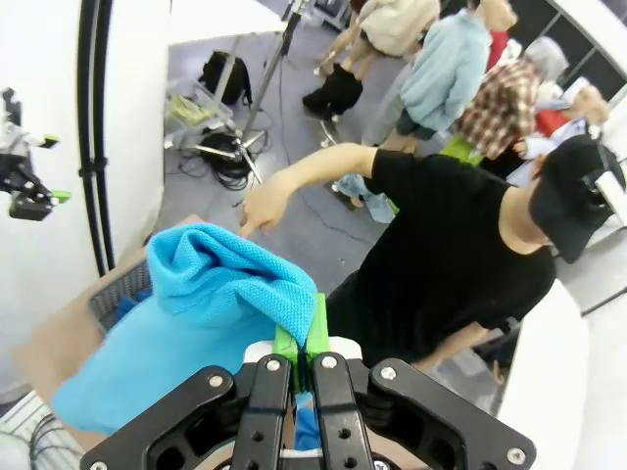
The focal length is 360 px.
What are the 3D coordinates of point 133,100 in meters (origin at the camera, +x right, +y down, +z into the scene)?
(-0.693, -0.531, 1.146)

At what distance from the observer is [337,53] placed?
3.127 meters

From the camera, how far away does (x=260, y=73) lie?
296.7 centimetres

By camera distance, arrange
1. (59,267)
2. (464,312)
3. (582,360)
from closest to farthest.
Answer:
(464,312), (59,267), (582,360)

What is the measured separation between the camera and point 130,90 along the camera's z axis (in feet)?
3.564

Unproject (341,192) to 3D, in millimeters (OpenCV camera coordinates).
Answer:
(170, -347, 2510)

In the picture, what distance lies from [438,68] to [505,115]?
1.648 ft

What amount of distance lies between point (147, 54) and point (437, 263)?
3.942 feet

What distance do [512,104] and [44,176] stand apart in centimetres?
212.1

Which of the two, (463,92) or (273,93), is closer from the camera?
(463,92)

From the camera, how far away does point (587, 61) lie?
144.54 inches

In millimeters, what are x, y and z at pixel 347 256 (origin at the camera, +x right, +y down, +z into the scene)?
(189, 95, 2254)

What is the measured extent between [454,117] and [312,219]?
1085 mm

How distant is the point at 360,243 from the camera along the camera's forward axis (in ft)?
7.751

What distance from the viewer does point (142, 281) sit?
27.88 inches

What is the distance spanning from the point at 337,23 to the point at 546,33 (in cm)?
320.6

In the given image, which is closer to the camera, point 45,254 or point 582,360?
point 45,254

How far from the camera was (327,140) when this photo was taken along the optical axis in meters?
2.807

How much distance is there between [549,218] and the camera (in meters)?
0.482

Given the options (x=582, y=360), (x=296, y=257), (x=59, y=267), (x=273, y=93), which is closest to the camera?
(x=59, y=267)

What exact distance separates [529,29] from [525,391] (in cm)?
541.4

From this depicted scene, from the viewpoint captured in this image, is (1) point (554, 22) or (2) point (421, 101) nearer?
(2) point (421, 101)

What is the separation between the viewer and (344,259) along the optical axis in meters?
2.223
